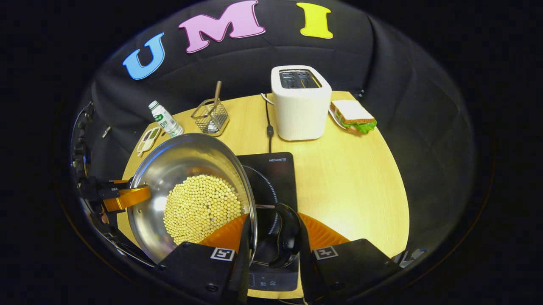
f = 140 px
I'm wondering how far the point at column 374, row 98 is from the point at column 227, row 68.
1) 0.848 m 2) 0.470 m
1

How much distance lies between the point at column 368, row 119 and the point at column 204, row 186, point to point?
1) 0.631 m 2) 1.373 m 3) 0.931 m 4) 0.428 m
4

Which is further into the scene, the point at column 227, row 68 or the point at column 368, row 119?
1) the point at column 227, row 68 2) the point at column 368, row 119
1

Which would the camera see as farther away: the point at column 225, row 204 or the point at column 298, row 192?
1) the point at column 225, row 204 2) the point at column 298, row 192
2

